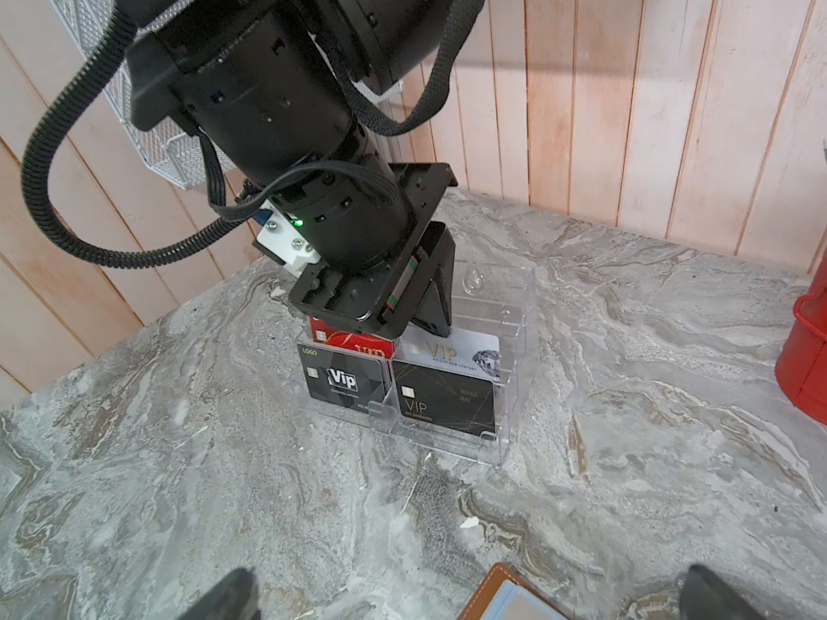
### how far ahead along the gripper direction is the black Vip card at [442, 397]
approximately 224 millimeters

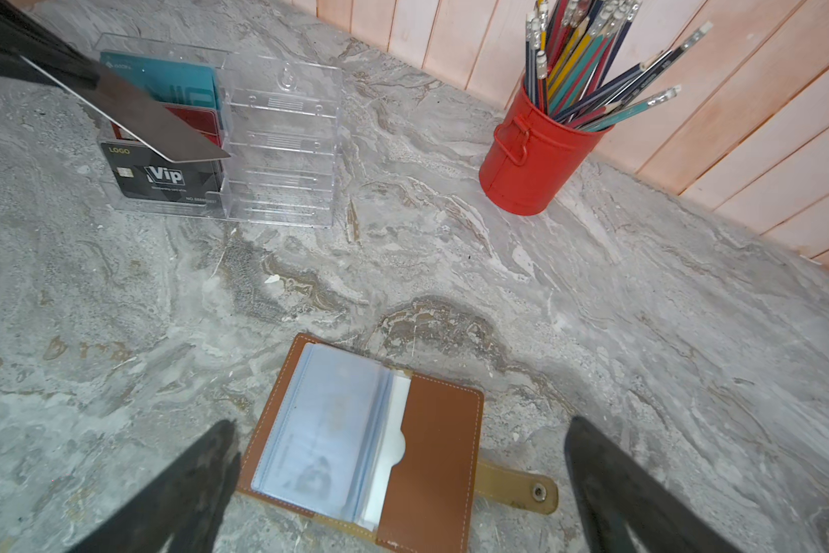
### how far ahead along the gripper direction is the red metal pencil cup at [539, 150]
approximately 264 millimeters

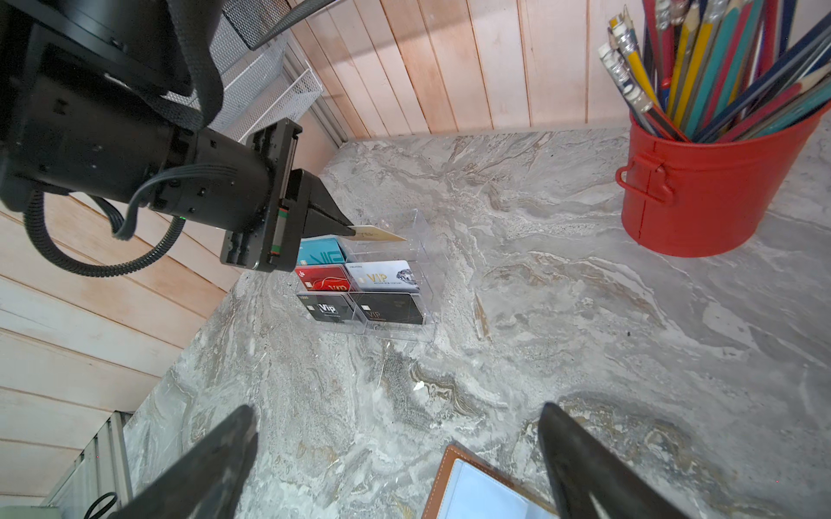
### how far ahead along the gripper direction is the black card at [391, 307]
approximately 215 millimeters

